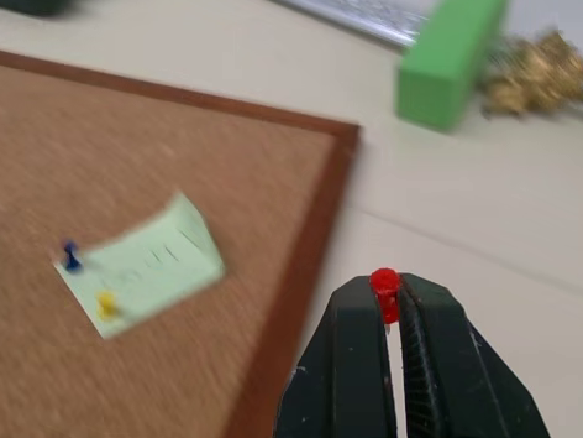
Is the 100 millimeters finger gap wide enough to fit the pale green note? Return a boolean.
true
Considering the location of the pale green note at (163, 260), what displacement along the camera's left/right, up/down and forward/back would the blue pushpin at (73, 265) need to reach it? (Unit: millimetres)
38 millimeters to the right, 2 millimeters up and 13 millimeters forward
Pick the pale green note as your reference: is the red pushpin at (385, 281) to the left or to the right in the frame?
right
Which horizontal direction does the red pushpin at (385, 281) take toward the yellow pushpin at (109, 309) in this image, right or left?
left
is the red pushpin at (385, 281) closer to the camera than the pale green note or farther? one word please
closer
